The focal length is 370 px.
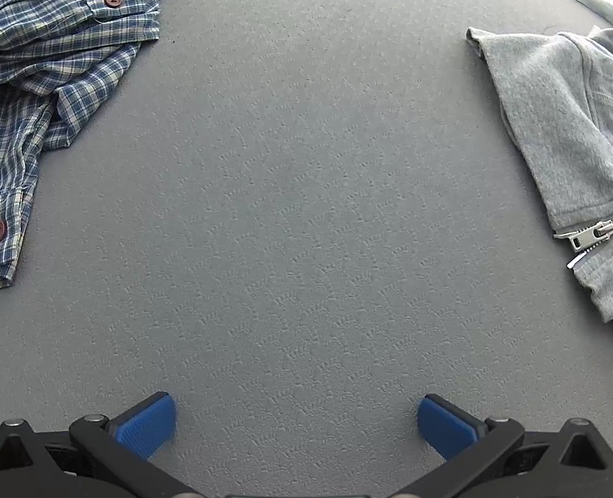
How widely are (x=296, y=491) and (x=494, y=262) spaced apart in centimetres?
14.2

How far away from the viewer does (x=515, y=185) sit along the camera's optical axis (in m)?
0.183

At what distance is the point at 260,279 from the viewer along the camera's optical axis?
0.162 metres

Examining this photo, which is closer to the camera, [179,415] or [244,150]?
[179,415]

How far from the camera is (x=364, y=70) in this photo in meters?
0.209

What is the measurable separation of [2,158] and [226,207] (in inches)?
6.47

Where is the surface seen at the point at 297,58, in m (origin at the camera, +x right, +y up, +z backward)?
(-0.005, 0.122, -0.212)

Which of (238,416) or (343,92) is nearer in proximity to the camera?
(238,416)

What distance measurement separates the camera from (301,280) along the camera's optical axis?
16.2 cm

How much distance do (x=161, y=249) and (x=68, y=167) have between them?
9.1cm

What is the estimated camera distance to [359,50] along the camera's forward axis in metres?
0.216

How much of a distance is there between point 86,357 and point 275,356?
9.2 cm

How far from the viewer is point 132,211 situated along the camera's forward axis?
173 mm

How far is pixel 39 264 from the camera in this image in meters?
0.163

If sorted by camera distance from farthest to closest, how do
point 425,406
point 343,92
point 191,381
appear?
point 343,92
point 191,381
point 425,406

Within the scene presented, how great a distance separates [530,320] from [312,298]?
4.32 inches

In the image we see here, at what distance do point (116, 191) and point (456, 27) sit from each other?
266 mm

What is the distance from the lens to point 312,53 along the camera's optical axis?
214 mm

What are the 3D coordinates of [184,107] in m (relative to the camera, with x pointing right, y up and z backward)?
(-0.069, 0.085, -0.197)

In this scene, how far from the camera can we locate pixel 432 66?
214 millimetres

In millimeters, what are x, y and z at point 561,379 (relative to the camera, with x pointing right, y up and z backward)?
(132, -61, -147)

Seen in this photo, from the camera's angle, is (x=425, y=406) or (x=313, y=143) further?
(x=313, y=143)

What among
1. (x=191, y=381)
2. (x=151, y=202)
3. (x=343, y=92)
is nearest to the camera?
(x=191, y=381)
